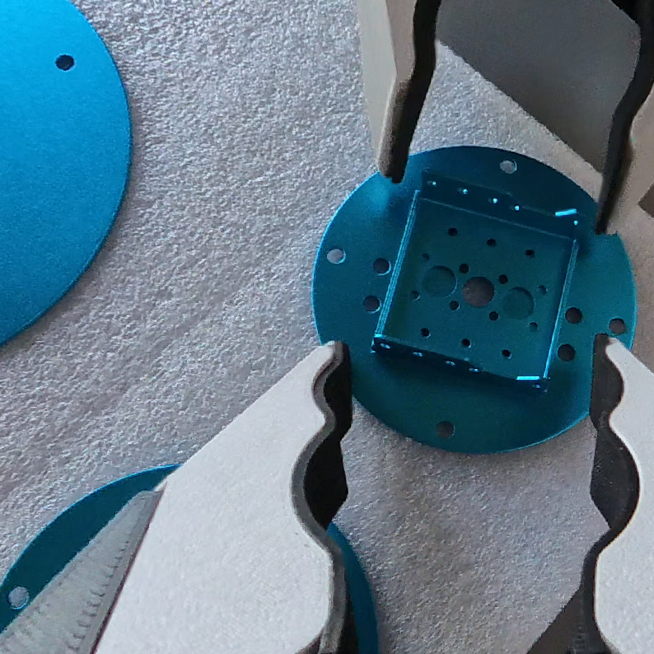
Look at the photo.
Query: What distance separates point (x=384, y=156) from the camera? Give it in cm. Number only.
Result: 16.0
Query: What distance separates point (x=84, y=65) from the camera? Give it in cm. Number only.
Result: 19.2
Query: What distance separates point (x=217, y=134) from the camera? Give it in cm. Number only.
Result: 18.4
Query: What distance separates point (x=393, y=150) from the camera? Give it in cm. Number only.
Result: 15.8
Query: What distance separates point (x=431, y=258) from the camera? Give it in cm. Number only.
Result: 16.4
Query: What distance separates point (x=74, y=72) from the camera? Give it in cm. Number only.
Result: 19.1
